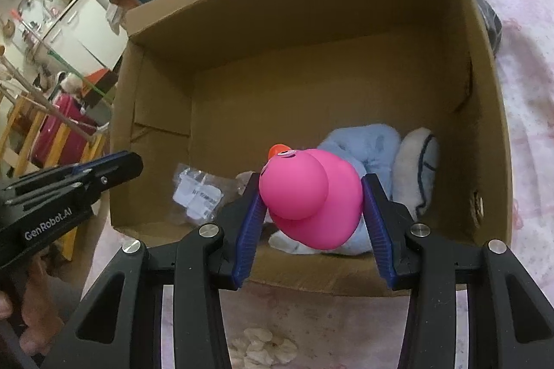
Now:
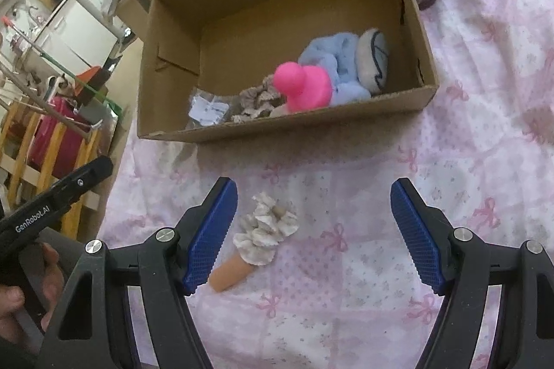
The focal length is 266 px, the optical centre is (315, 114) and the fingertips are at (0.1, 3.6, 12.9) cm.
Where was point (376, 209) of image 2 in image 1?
[387, 357]
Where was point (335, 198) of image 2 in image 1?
[341, 340]
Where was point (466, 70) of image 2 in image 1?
[524, 181]
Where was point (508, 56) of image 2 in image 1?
out of view
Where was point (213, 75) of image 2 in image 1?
[205, 144]
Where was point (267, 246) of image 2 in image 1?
out of view
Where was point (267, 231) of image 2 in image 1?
[260, 364]
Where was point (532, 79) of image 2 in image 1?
out of view
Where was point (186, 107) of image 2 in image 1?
[169, 188]
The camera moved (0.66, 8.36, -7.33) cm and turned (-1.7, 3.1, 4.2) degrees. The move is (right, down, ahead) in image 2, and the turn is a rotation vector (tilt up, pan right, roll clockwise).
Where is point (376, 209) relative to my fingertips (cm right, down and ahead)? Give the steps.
Match in image 1: (387, 357)
Lens distortion: too large to triangulate
Estimated depth ~ 19.7 cm
Right of the camera ~ 4.8 cm
Down from the camera ~ 7.5 cm
From the fingertips = (right, down, depth) - fingertips = (4.8, 7.5, 19.7) - (0.1, 3.6, 12.9) = (4.7, 3.9, 6.8) cm
Between the fingers? no
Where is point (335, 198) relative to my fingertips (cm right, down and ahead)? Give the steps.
Match in image 1: (341, 340)
Lens distortion: too large to triangulate
Estimated depth ~ 21.6 cm
Right of the camera ~ 1.6 cm
Down from the camera ~ 7.1 cm
From the fingertips = (right, down, depth) - fingertips = (1.6, 7.1, 21.6) - (0.1, 3.6, 12.9) = (1.5, 3.5, 8.7) cm
Between the fingers? no
